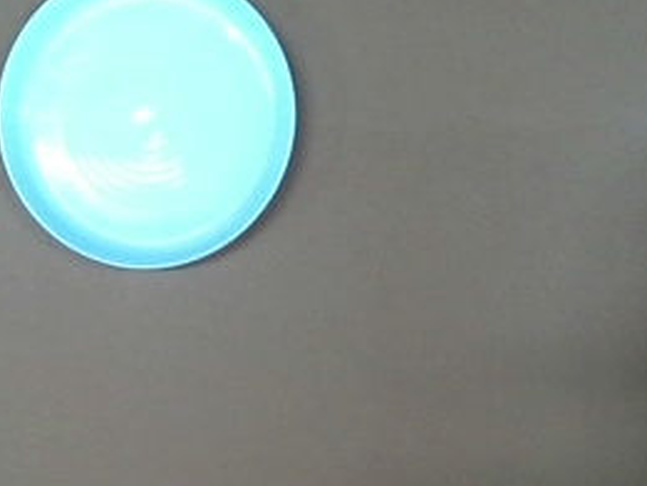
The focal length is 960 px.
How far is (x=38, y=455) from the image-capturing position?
611 millimetres

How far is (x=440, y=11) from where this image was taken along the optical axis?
2.023 feet

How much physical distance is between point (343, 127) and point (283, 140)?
0.040 meters

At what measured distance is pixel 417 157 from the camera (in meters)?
0.616

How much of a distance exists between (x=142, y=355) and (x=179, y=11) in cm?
21.6

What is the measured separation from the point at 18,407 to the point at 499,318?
0.317 metres

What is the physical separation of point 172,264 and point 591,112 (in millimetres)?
274

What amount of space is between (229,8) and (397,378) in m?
0.251

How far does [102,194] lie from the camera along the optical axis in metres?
0.606

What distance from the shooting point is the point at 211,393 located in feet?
2.014

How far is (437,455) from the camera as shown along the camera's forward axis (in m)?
0.617

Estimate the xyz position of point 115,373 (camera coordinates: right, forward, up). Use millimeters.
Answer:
(-136, 613, -85)

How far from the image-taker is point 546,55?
618mm

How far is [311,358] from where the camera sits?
615 millimetres

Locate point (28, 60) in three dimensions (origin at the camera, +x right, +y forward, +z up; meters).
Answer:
(-0.184, 0.599, 0.112)

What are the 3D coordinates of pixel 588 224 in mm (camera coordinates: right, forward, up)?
(163, 618, 10)

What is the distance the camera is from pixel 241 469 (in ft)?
2.014
